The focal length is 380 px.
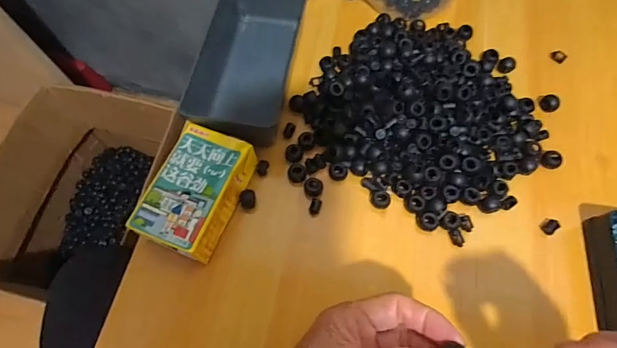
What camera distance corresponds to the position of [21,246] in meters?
0.723

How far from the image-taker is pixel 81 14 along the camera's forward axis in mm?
825

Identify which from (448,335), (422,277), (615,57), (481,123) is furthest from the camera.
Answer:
(615,57)

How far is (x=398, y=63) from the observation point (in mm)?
391

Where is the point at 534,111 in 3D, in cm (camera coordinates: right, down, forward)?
(23.2, -6.5, 39.1)

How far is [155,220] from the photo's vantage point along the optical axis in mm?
309

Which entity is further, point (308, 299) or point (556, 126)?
point (556, 126)

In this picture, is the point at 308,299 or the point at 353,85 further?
the point at 353,85

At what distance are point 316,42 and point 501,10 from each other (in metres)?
0.225

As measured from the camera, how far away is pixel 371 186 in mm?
352

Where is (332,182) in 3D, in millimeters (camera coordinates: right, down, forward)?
(23, 8, 367)

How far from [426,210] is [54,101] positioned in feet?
2.468

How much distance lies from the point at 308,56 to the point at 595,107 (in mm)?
303

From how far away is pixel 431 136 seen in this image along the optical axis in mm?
357

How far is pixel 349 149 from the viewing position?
1.176ft

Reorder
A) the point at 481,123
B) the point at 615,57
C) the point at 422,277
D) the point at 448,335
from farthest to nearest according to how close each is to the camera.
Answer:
the point at 615,57, the point at 481,123, the point at 422,277, the point at 448,335

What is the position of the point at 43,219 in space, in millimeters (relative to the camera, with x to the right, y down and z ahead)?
(-537, 92, 771)

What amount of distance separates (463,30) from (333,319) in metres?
0.349

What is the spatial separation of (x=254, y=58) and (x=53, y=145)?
573mm

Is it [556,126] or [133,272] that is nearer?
[133,272]

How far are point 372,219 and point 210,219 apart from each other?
145 mm

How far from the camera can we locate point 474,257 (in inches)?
13.00

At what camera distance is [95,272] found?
463mm
